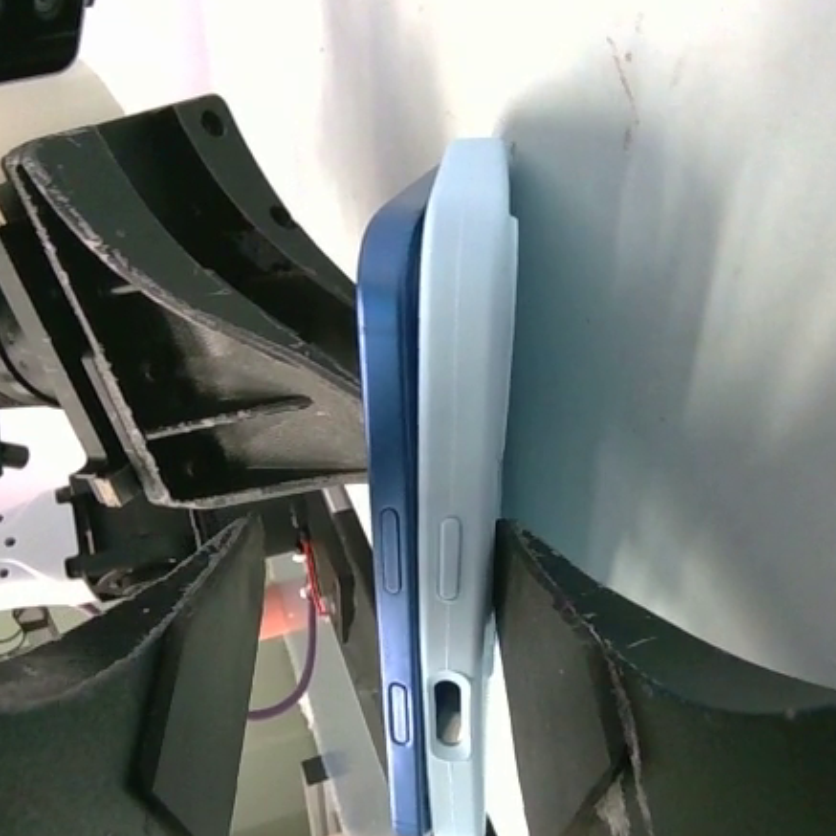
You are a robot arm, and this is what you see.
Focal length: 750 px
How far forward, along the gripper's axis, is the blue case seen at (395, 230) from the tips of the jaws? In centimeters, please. Estimated 2.5 cm.
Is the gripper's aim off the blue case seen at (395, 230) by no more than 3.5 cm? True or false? False.
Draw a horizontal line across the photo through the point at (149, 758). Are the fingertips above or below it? The fingertips appear above the point at (149, 758) in the photo.
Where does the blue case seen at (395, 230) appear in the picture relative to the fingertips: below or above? The blue case seen at (395, 230) appears above the fingertips in the picture.
